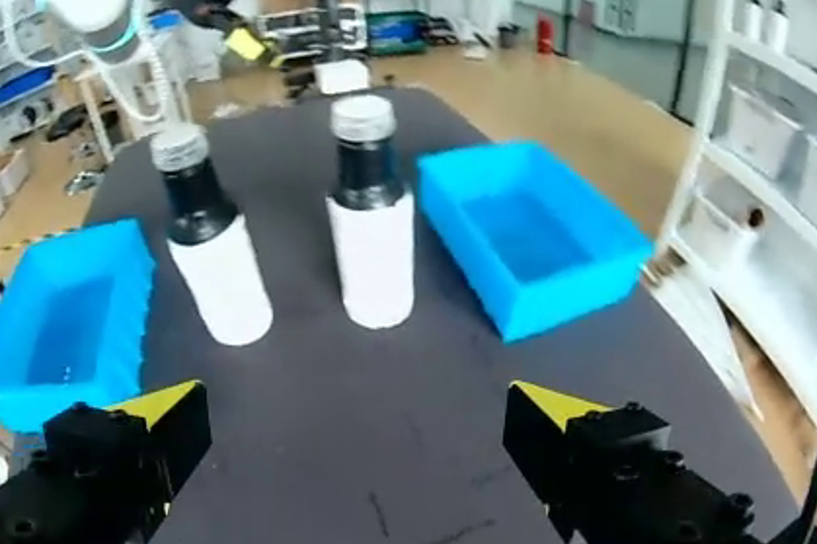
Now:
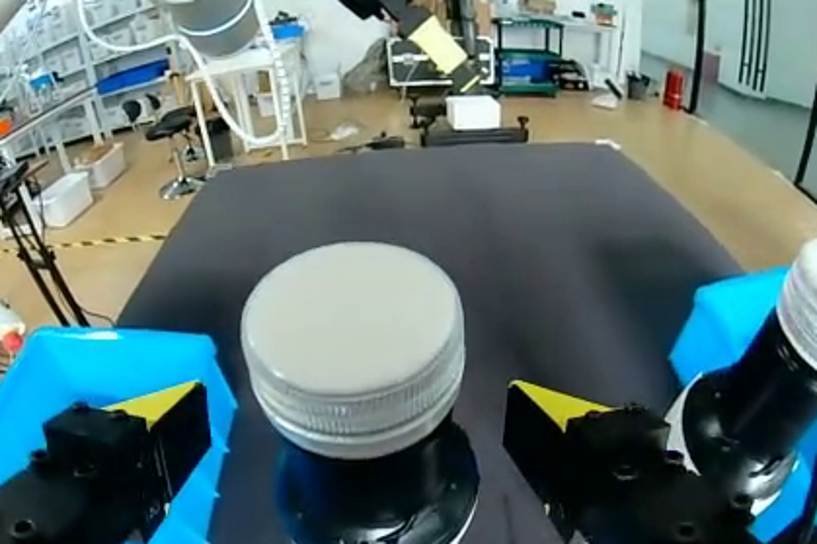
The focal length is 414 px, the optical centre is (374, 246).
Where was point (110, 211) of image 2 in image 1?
[21, 215]
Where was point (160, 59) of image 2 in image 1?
[48, 63]
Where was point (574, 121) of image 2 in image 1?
[446, 74]
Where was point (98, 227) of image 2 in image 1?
[13, 231]
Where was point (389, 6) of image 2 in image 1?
[215, 25]
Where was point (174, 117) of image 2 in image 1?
[69, 116]
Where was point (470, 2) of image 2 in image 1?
out of view
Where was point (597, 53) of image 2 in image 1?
[466, 9]
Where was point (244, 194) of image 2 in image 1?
[141, 159]
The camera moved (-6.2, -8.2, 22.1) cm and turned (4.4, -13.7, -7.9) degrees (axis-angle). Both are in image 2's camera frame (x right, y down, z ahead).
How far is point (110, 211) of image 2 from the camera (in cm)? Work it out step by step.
In image 1: (21, 215)
Lens distortion: too large to triangulate
Depth by eye ≈ 228.3 cm
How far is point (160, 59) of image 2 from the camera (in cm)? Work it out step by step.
In image 1: (48, 63)
Lens distortion: too large to triangulate
Depth by eye ≈ 364.1 cm
